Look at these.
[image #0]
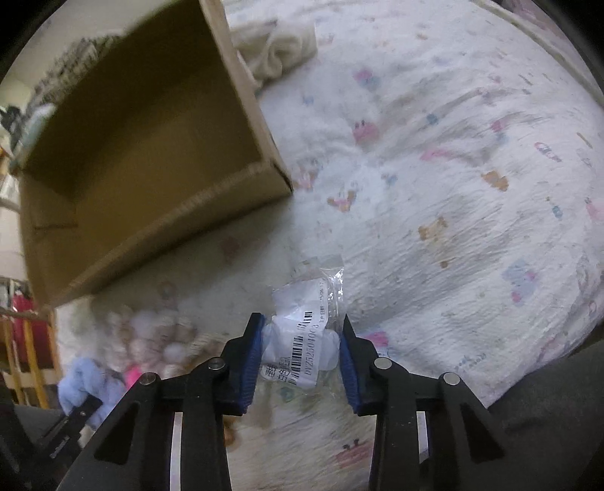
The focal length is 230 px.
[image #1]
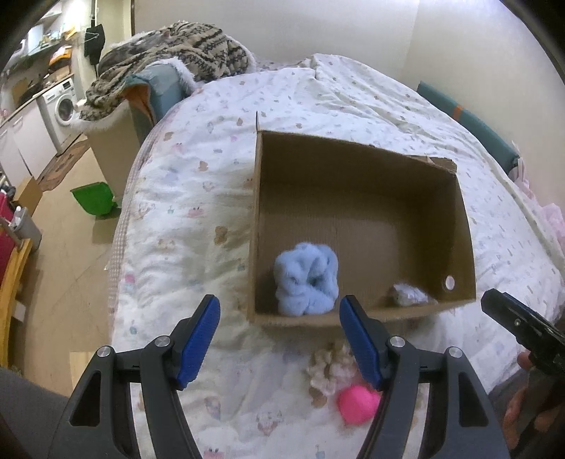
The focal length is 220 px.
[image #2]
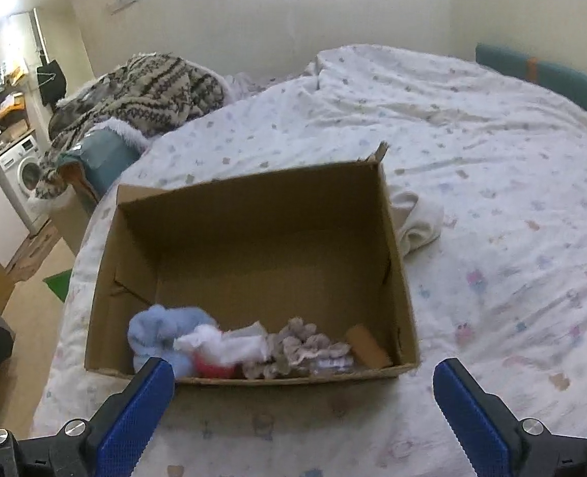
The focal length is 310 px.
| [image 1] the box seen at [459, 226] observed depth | 226 mm |
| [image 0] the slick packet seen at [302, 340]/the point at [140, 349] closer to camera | The slick packet seen at [302, 340] |
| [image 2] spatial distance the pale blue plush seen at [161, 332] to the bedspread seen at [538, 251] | 448 mm |
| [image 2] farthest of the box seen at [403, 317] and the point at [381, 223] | The point at [381, 223] |
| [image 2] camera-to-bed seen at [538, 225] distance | 349 mm |
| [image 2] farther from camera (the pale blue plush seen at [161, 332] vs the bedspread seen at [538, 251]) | The bedspread |
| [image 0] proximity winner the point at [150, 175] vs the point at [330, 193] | The point at [330, 193] |
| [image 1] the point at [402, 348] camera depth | 67 mm |
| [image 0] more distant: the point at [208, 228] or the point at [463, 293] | The point at [208, 228] |
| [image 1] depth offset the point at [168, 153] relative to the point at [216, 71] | -233 mm |
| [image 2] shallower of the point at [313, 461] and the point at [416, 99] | The point at [313, 461] |
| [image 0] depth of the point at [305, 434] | 99 mm |
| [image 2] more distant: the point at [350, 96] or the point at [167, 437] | The point at [350, 96] |
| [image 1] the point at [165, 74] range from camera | 346 mm |
